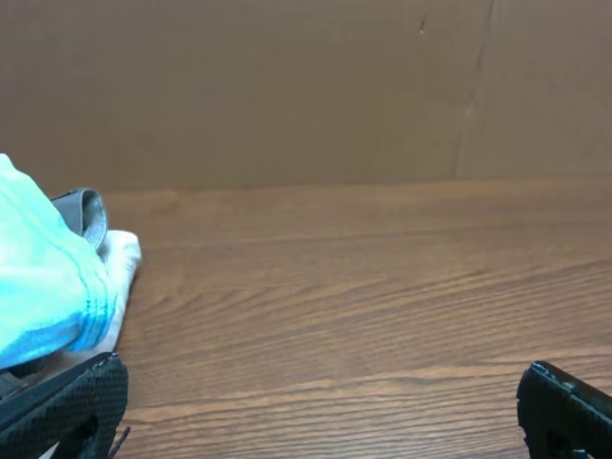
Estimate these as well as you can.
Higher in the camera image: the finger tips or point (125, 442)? the finger tips
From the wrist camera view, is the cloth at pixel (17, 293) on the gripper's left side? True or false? true
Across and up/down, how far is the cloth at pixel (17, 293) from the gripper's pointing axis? 154 mm left / 46 mm down
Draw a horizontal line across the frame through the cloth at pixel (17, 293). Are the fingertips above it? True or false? false
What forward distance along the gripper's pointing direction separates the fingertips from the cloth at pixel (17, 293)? approximately 99 mm
